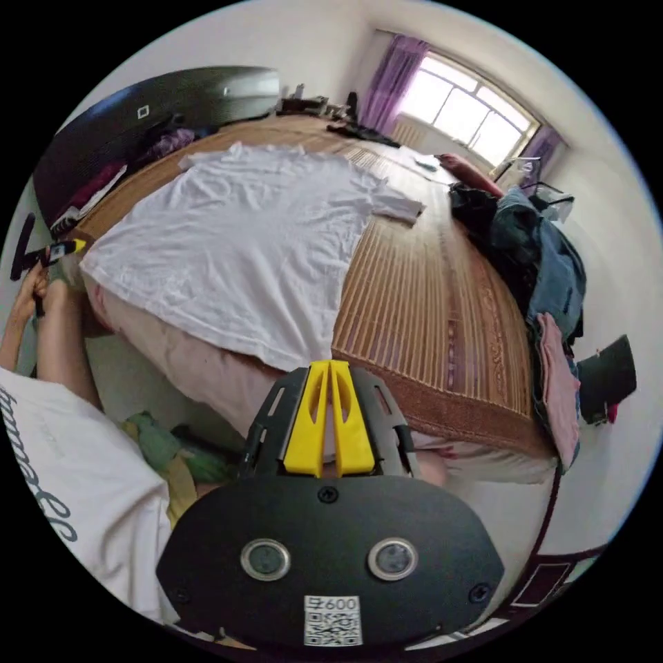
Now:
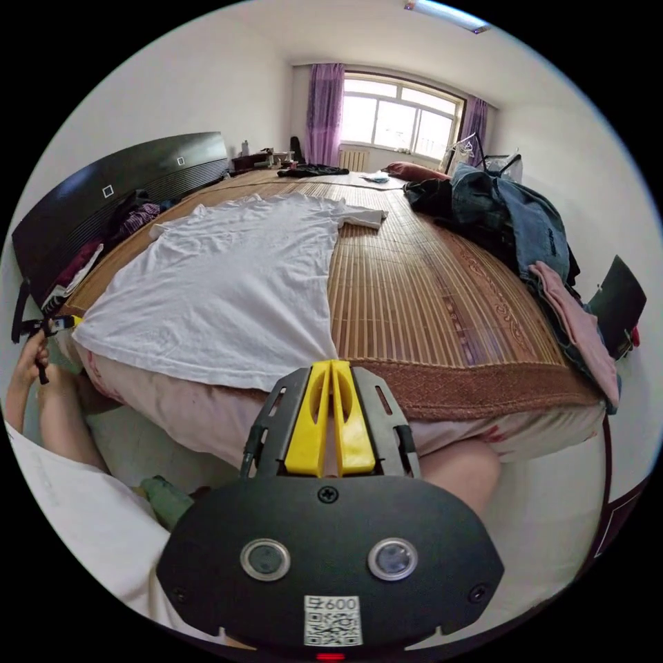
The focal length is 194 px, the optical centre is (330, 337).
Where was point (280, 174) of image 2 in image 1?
[328, 128]
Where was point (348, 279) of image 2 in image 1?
[369, 273]
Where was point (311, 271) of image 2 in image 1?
[335, 253]
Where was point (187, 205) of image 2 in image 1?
[224, 138]
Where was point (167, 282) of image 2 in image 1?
[188, 226]
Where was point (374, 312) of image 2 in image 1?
[383, 316]
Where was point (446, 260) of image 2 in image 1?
[464, 282]
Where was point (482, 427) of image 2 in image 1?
[441, 443]
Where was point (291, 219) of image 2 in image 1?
[329, 187]
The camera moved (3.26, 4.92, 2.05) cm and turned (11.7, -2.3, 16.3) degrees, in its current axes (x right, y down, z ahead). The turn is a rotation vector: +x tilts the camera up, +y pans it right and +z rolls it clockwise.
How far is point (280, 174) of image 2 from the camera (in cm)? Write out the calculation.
In image 1: (328, 128)
Lens distortion: too large to triangulate
Estimated depth ≈ 123.8 cm
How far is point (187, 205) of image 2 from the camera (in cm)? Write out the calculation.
In image 1: (224, 138)
Lens distortion: too large to triangulate
Estimated depth ≈ 83.1 cm
